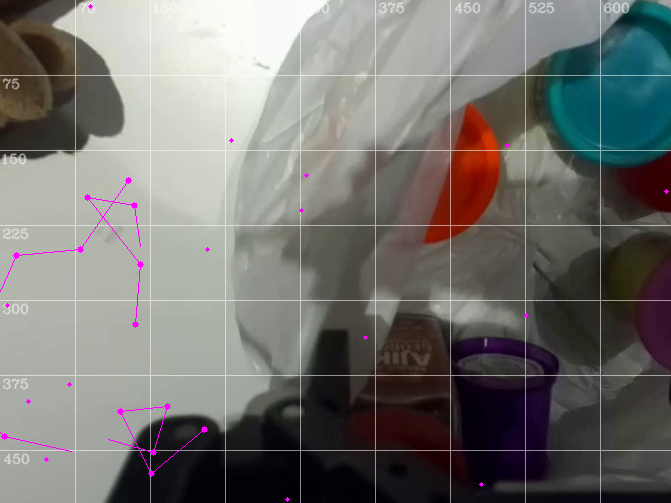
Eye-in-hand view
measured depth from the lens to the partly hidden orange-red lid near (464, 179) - 195 mm
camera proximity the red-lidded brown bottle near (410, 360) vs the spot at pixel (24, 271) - the red-lidded brown bottle near (410, 360)
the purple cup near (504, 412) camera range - 224 mm
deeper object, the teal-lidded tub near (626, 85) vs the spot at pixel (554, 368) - the spot at pixel (554, 368)
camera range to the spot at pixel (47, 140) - 261 mm
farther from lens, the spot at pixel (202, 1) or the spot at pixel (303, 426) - the spot at pixel (202, 1)
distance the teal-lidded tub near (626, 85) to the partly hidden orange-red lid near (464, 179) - 60 mm
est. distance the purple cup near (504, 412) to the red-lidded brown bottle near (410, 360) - 45 mm
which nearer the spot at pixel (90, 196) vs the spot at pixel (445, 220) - the spot at pixel (445, 220)
